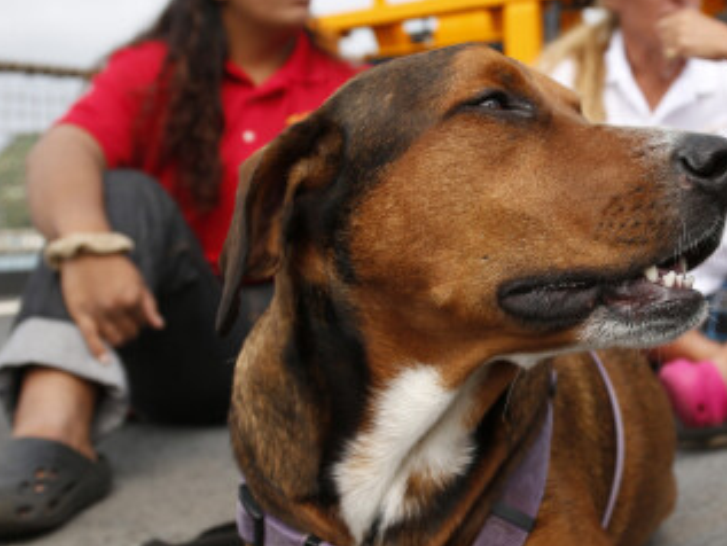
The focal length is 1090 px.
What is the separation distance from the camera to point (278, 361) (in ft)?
5.24

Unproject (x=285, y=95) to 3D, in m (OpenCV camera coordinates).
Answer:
(-0.22, -0.50, 3.24)

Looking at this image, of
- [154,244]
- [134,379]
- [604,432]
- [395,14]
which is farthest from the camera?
[395,14]

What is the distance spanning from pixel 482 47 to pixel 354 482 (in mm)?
666

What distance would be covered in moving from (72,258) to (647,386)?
1.34 meters

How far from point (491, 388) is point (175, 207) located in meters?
1.55

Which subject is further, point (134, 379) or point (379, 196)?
point (134, 379)

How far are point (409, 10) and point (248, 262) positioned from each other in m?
5.51

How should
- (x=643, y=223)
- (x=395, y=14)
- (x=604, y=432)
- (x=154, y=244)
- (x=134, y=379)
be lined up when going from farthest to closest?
1. (x=395, y=14)
2. (x=134, y=379)
3. (x=154, y=244)
4. (x=604, y=432)
5. (x=643, y=223)

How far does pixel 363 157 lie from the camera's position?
1.56 metres

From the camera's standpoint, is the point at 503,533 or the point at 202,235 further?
the point at 202,235

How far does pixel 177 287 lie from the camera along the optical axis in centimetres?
294

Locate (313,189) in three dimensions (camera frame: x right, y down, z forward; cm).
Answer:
(-7, -12, 158)

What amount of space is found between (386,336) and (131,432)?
2.25m

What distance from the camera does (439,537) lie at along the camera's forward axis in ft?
4.74

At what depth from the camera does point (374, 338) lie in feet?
4.96

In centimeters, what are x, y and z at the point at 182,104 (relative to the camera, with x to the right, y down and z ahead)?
(-48, -45, 308)

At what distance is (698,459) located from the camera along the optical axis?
9.32 feet

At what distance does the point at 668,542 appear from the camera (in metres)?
2.15

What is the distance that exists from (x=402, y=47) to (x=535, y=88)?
558 cm

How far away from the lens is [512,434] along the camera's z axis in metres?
1.51

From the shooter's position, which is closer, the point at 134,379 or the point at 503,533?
the point at 503,533

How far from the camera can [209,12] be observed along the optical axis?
3.24 meters
